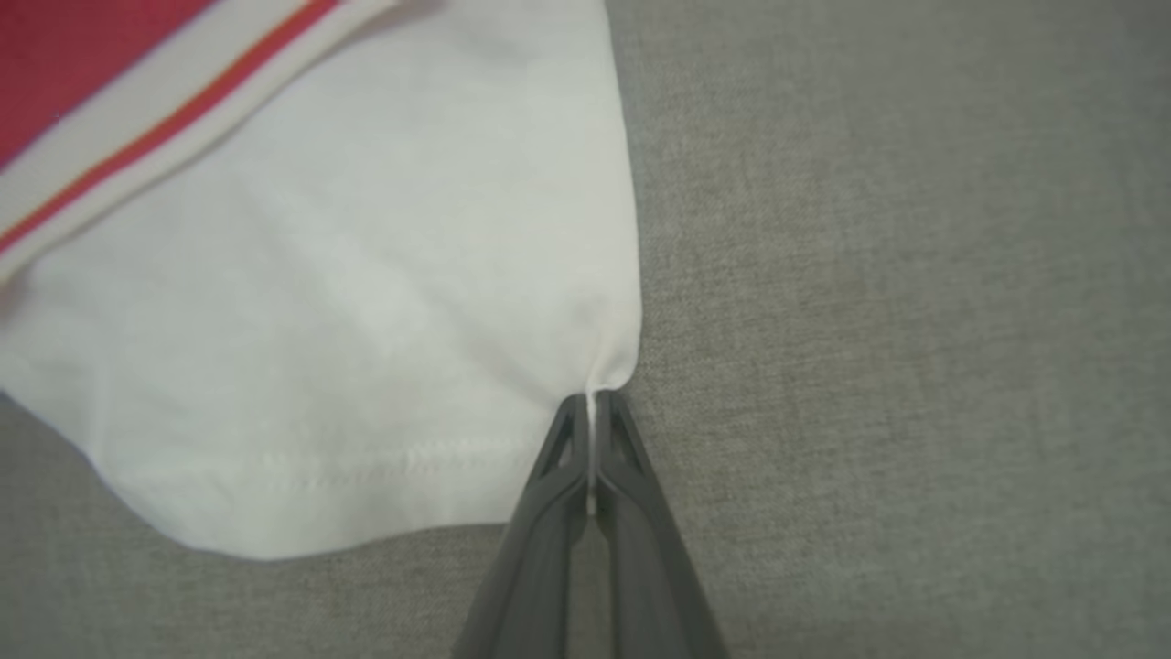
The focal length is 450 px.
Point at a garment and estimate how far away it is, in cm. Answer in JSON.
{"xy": [303, 344], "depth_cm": 9.9}
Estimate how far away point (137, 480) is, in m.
0.098
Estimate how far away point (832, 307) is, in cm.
9.0
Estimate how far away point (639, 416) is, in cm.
9.1
